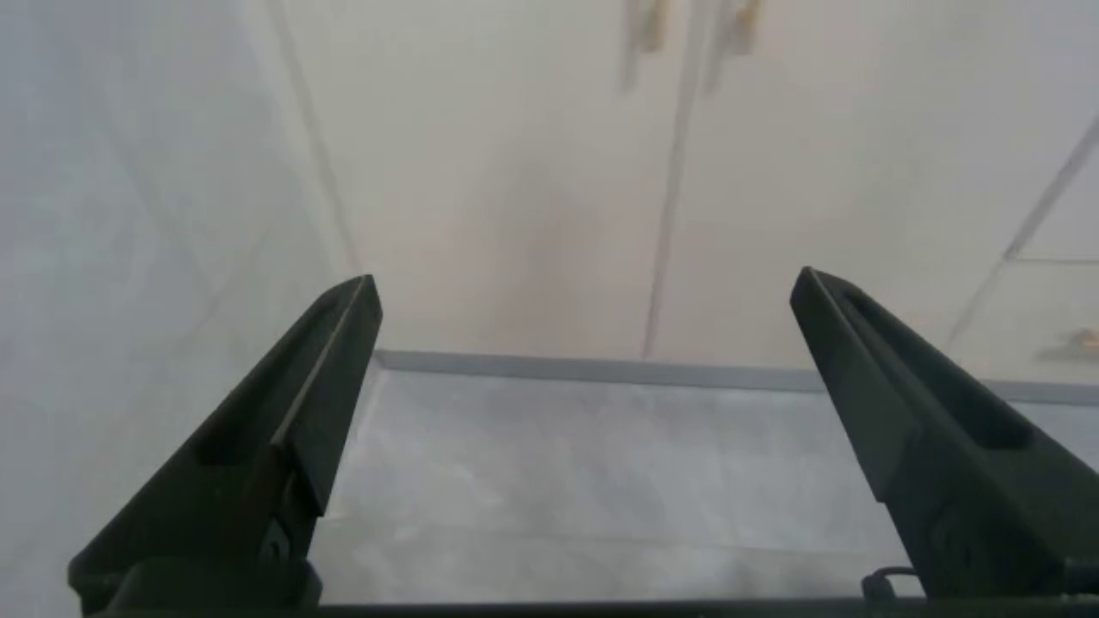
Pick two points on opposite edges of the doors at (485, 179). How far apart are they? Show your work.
Physical size ≈ 36.1 cm
Edge pixels: (337, 179), (667, 179)
Apparent size = 667 − 337 = 330 px
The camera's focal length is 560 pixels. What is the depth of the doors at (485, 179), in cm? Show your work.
Distance = focal length × physical size / apparent size = 560 × 36.1 / 330 = 61.3 cm
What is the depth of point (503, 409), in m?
0.844
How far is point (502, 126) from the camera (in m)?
0.559
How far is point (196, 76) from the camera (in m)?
0.462
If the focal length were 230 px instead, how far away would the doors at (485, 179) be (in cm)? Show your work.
Distance = focal length × physical size / apparent size = 230 × 36.1 / 330 = 25.2 cm
